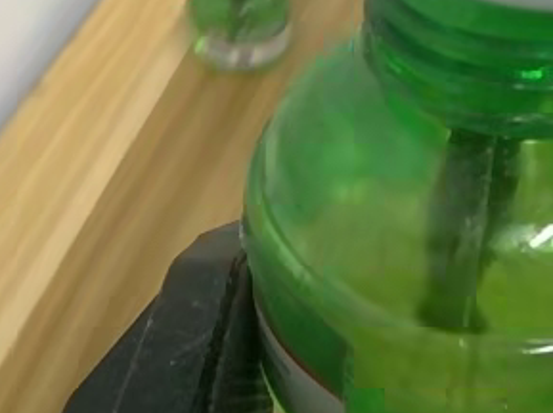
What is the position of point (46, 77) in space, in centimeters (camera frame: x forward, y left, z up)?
(33.3, 9.5, 5.5)

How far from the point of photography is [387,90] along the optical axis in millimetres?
63

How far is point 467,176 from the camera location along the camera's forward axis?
6.0 cm

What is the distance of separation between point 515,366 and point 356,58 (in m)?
0.030

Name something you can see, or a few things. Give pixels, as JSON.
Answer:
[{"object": "bottle", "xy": [479, 251]}]

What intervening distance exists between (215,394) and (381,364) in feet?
0.046

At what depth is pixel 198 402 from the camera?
0.211ft

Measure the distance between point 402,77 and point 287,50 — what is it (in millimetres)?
281

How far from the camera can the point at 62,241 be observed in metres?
0.281

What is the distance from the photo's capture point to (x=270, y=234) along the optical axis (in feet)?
0.228

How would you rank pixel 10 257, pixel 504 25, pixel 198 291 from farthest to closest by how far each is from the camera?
pixel 10 257 → pixel 198 291 → pixel 504 25

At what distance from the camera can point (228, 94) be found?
0.321 metres

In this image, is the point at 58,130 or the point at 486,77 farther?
the point at 58,130

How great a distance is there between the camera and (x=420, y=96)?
0.198ft

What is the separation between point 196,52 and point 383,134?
28.4 cm

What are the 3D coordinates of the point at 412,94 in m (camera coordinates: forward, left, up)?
(0.061, -0.011, 0.009)

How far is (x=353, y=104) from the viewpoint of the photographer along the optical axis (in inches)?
2.58

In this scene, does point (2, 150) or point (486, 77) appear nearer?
point (486, 77)
